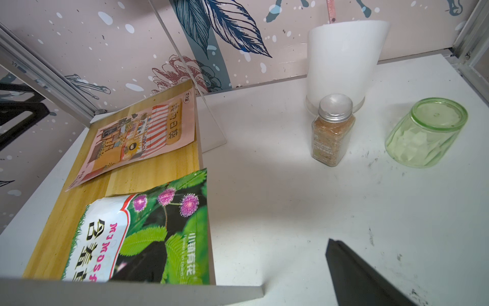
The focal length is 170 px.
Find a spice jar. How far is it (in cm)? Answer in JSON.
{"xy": [333, 122], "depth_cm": 23.7}
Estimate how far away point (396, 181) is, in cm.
26.9
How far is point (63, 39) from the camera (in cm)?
52.9
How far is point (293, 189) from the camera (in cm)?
30.8
